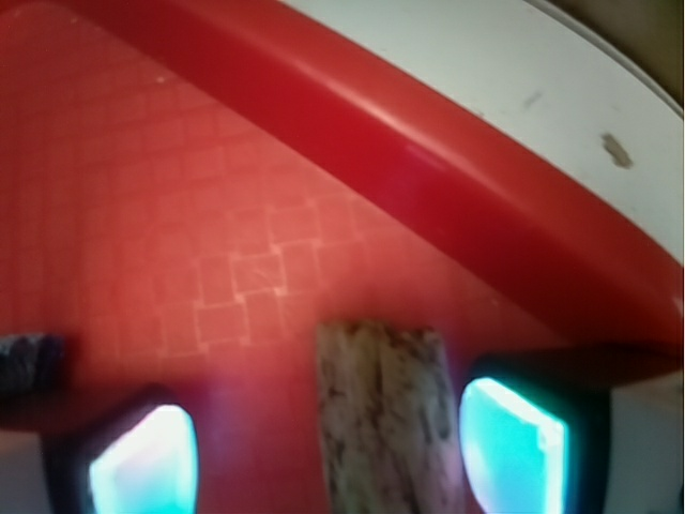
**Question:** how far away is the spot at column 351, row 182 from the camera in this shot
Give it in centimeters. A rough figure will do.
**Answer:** 7 centimeters

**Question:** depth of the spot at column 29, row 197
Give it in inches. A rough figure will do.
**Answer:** 3 inches

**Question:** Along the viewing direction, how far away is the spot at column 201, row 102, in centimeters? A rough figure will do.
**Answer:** 8 centimeters

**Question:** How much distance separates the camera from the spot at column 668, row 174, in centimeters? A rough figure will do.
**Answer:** 7 centimeters

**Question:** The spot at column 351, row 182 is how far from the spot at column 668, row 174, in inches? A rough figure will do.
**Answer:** 3 inches

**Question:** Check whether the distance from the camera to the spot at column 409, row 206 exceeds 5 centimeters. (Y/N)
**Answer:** Y

